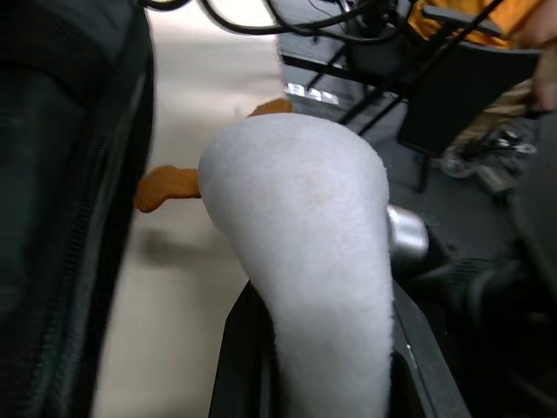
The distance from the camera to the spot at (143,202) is 0.123 m.
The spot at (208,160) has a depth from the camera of 0.080 m.
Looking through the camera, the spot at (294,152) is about 0.070 m away.
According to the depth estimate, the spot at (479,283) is 0.235 m from the camera.
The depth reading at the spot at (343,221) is 0.061 m.
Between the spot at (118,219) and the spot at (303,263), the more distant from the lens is the spot at (118,219).
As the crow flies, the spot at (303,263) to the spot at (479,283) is 0.226 m.
